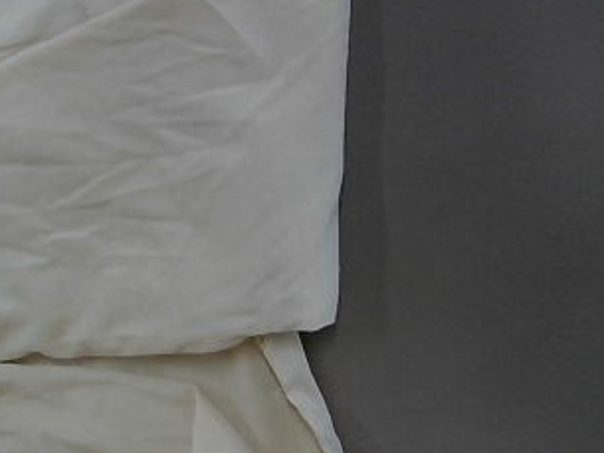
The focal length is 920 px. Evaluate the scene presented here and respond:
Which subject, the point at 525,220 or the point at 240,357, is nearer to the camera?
the point at 525,220

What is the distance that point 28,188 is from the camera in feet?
1.225

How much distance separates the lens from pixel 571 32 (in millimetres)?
327

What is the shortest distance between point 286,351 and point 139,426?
7.3 centimetres

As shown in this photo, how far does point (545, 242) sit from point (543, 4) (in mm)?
84

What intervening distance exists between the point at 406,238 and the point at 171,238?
3.58 inches

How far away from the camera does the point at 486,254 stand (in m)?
0.346

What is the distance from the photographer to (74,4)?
35.7cm

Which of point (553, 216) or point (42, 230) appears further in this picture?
point (42, 230)

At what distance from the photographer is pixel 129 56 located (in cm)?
35.5

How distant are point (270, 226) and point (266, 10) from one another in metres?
0.081

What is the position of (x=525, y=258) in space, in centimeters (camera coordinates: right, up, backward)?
(8.0, -1.1, -34.4)

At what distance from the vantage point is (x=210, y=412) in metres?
0.376

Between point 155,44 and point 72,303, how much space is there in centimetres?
11.4

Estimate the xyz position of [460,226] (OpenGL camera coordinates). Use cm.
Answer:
(5.8, 0.0, -34.6)

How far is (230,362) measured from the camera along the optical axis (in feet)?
1.220

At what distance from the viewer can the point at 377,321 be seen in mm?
359

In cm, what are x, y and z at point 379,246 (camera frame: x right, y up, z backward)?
(2.9, -0.7, -35.4)

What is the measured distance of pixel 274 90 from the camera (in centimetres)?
34.0

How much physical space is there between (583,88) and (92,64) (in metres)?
0.185

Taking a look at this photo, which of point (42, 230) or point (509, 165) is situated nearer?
point (509, 165)
